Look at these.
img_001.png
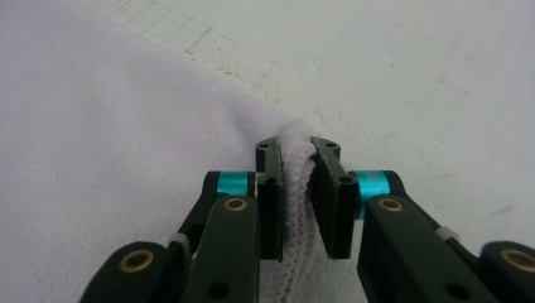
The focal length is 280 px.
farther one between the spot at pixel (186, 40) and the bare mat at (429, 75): spot at pixel (186, 40)
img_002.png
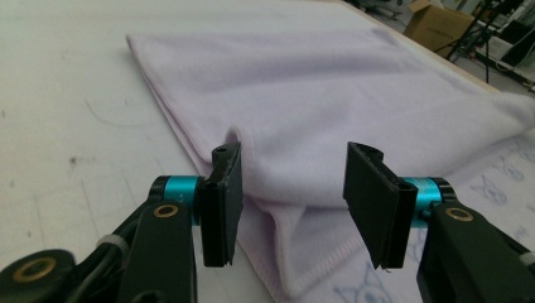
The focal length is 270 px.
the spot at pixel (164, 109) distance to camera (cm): 19.9
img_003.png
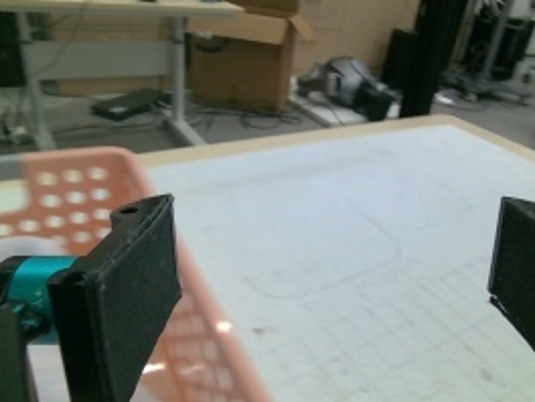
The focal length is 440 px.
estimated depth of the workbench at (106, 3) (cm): 140.3
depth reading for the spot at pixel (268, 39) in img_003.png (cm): 221.7
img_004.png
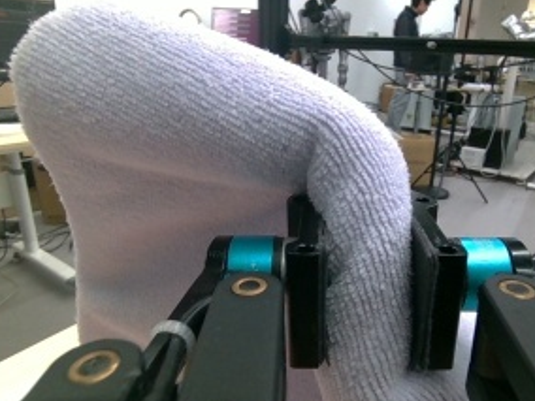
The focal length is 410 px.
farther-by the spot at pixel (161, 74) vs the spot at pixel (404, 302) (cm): 2.8
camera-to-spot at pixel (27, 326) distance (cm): 153.3
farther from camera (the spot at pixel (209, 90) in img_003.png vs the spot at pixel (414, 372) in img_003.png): spot at pixel (209, 90) in img_003.png
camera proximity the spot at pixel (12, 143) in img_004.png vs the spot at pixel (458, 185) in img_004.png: spot at pixel (12, 143) in img_004.png
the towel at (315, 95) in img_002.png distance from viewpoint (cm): 25.7
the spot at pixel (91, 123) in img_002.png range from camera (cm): 17.3
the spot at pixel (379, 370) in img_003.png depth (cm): 26.4
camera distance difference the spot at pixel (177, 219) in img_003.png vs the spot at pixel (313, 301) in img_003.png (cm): 7.3
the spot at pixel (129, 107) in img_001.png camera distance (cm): 14.9
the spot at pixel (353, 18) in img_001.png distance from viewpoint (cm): 16.4
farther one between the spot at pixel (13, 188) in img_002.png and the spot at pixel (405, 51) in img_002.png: spot at pixel (405, 51) in img_002.png
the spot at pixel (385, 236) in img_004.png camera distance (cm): 8.4
